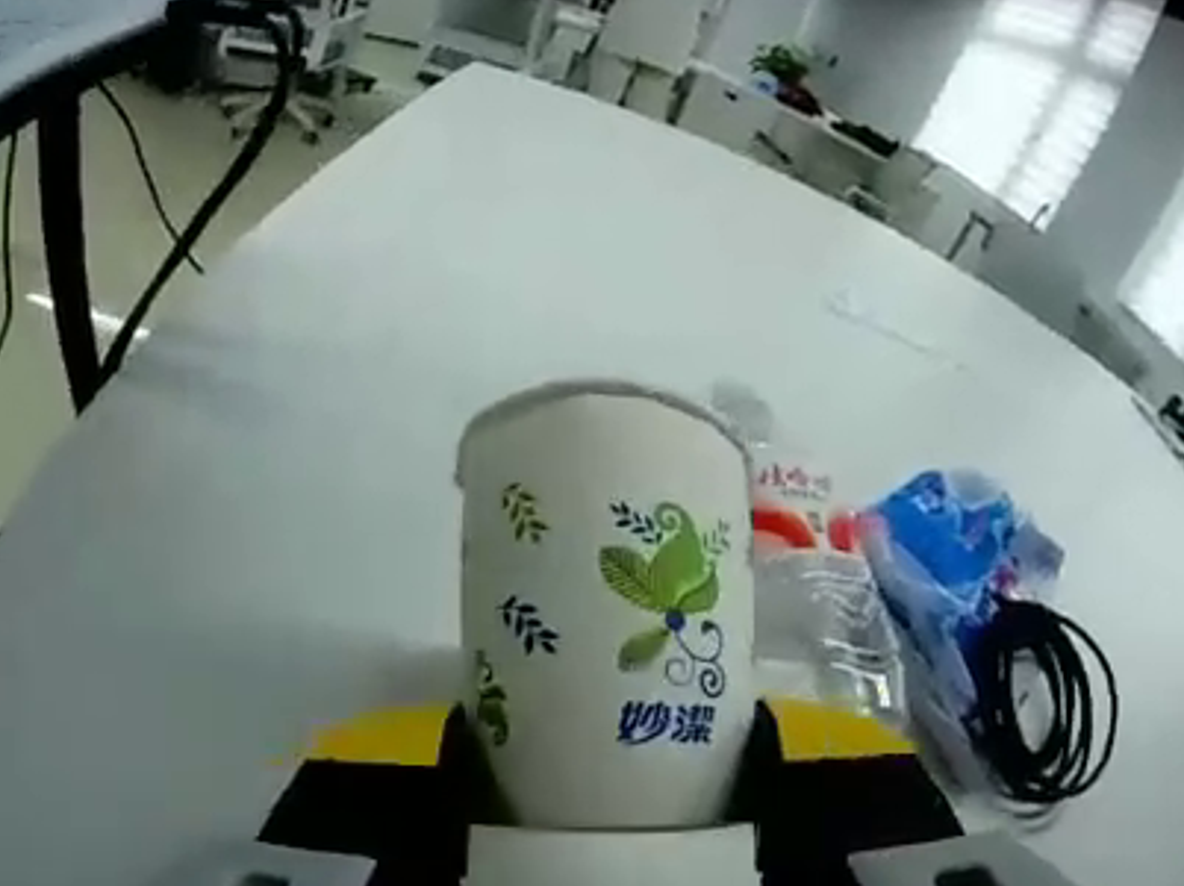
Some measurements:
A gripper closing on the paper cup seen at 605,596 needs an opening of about 54 mm.
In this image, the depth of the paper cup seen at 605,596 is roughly 100 mm.
